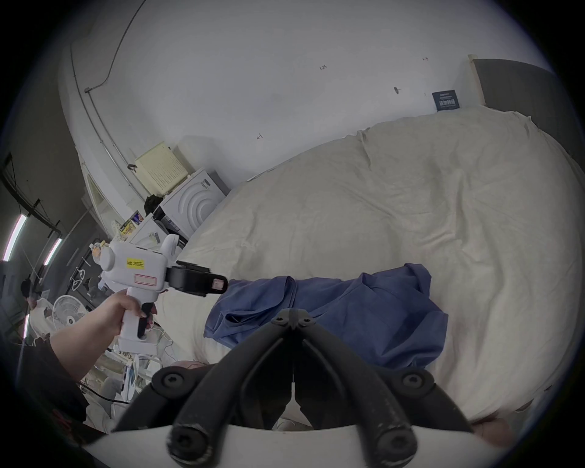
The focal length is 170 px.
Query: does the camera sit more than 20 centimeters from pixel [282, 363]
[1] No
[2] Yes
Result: [1]
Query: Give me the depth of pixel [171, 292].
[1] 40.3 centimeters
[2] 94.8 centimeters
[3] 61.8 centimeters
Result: [3]
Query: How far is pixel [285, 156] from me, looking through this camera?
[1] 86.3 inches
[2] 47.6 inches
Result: [2]
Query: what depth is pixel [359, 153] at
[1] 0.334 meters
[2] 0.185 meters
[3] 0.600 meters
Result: [3]
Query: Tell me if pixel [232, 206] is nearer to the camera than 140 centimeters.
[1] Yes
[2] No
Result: [1]
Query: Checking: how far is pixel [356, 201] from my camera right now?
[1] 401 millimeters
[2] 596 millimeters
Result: [1]
